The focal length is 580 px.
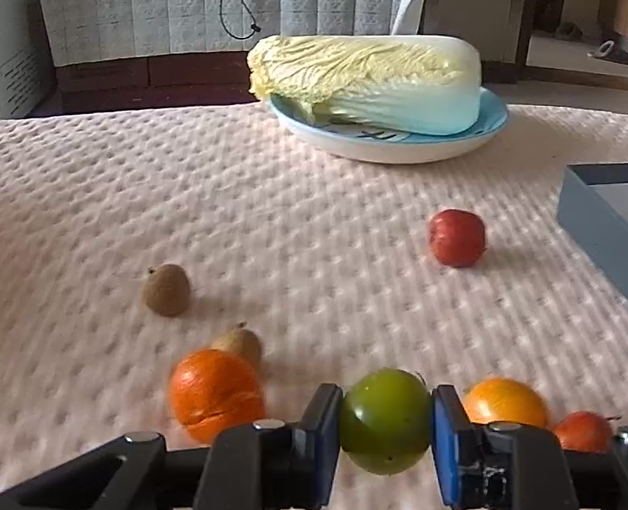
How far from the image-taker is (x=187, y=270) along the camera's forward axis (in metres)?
0.33

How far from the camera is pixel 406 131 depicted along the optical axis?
1.564ft

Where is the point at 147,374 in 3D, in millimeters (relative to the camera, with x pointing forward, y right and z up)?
(259, -79, -55)

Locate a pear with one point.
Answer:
[240, 344]

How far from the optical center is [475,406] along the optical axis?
0.22m

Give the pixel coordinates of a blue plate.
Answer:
(389, 143)

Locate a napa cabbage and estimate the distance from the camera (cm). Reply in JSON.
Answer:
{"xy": [366, 81], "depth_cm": 44.4}

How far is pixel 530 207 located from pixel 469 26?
1.93 metres

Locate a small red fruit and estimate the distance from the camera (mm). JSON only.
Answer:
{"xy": [583, 431], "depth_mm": 194}

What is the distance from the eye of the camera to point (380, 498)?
206mm

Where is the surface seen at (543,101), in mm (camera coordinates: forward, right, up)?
(2118, 898, 618)

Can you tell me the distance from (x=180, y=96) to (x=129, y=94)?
0.17 m

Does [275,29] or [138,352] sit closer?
[138,352]

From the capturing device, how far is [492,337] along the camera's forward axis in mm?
279

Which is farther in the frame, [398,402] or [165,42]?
[165,42]

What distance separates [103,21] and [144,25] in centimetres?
14.0

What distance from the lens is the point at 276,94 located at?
482mm

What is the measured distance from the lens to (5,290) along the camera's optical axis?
1.010 ft

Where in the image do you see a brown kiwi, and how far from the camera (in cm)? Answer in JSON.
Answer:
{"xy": [166, 290], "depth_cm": 28.8}

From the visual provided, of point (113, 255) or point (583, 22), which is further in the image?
point (583, 22)

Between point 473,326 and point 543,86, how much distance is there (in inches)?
91.33

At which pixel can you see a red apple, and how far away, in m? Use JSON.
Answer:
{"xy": [457, 237], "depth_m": 0.317}

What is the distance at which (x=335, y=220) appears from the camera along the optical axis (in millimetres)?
372
